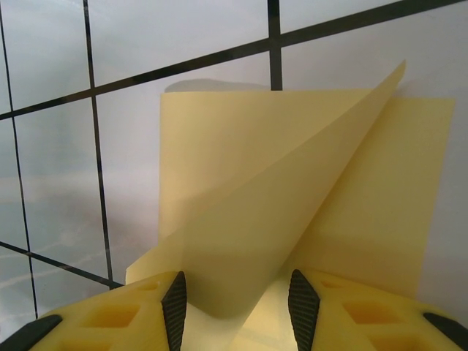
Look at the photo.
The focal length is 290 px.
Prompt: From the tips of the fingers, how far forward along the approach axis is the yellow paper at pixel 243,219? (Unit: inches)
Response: 0.3 inches

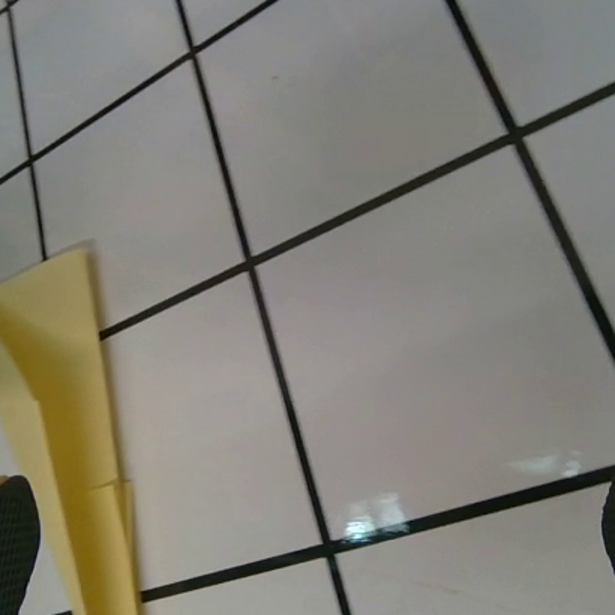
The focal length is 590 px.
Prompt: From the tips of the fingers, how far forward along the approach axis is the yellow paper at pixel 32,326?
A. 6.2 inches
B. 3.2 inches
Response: A

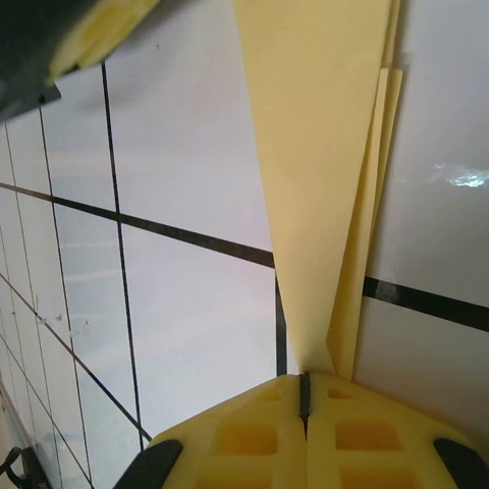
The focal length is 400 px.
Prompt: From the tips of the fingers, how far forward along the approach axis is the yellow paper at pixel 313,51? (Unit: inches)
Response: 0.5 inches

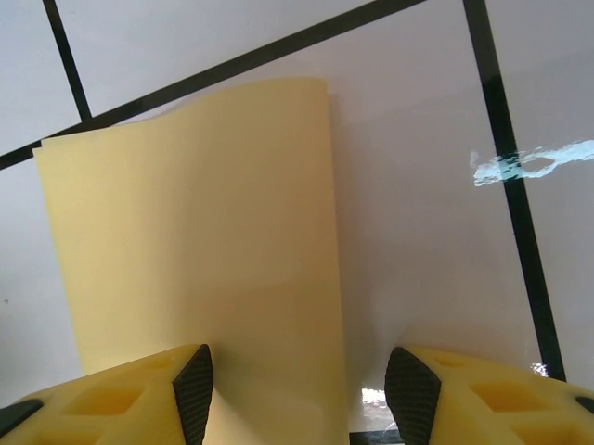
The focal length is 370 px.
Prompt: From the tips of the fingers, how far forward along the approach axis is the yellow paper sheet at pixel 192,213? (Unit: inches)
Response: 0.8 inches

